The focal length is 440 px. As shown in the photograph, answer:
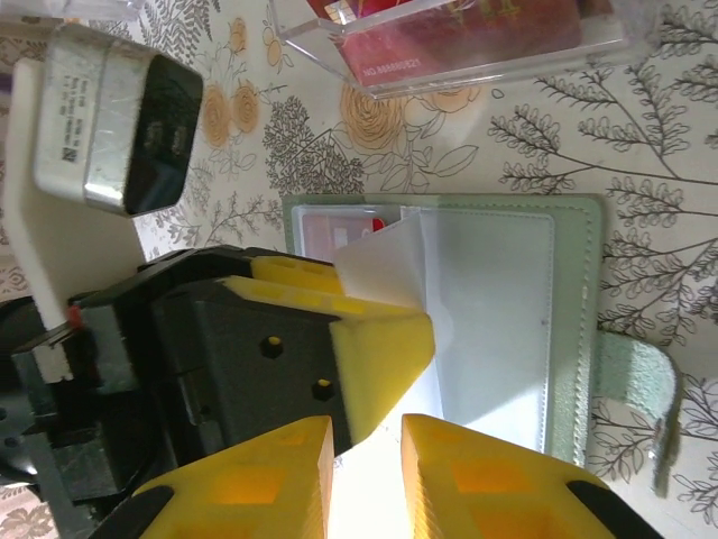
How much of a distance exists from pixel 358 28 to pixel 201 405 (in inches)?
4.79

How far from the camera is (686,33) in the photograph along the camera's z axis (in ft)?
0.349

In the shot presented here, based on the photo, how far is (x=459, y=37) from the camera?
135 millimetres

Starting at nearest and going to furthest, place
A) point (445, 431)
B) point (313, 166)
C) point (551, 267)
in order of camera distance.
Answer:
1. point (445, 431)
2. point (551, 267)
3. point (313, 166)

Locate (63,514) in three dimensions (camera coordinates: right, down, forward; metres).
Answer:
(-0.071, 0.058, 0.103)

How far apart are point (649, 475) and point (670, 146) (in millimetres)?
98

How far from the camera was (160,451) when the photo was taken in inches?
4.68

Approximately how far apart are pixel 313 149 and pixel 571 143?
127mm

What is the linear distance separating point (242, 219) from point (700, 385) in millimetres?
249

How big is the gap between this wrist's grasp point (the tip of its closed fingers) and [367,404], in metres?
0.020

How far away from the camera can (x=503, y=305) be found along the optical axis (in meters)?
0.151

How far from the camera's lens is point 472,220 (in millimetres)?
154

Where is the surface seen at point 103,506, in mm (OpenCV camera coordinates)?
(-62, 57, 104)

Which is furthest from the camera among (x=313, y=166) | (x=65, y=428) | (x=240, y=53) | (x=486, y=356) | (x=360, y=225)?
(x=240, y=53)

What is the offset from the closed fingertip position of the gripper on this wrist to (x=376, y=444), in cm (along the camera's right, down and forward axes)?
(0.6, 5.7, 13.8)

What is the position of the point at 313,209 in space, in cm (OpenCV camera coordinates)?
(-2.3, -2.8, 20.9)

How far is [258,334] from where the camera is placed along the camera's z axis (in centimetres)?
10.9

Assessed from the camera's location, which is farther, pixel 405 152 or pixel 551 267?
pixel 405 152

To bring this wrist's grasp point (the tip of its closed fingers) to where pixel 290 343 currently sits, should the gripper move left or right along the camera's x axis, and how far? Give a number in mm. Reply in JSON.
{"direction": "left", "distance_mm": 19}

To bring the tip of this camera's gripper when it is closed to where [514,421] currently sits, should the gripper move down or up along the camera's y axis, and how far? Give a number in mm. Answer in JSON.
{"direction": "down", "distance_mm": 20}

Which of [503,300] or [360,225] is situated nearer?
[503,300]

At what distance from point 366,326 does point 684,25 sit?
108 mm

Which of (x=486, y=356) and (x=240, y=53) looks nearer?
(x=486, y=356)

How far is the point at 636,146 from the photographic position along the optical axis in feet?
0.389

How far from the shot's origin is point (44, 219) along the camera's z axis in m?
0.119

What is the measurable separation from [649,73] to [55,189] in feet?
0.518

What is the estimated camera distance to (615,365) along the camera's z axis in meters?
0.131
